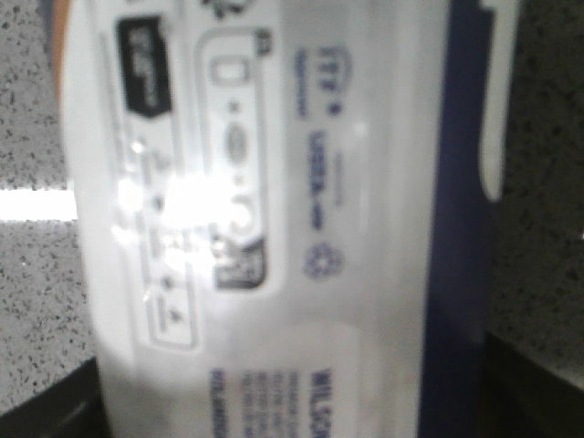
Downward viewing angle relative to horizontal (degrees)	65
